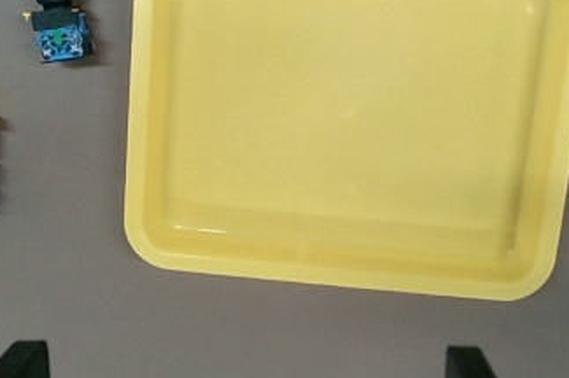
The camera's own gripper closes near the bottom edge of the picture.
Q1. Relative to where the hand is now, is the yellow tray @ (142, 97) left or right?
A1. left

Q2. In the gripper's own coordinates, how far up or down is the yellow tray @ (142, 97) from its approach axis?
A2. 3.4 cm up

